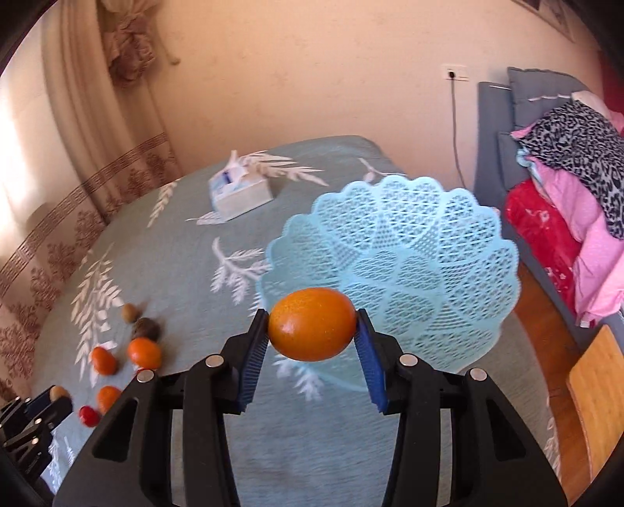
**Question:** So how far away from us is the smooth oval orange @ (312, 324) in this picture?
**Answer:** 4 inches

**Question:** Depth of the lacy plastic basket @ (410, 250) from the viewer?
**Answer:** 9 inches

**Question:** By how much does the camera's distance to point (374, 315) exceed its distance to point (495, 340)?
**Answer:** 4 inches

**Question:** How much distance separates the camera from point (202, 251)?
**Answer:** 13 inches

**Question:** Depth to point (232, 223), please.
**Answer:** 14 inches

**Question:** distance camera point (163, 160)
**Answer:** 38 inches

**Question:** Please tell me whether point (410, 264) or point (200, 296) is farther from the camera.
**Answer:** point (200, 296)

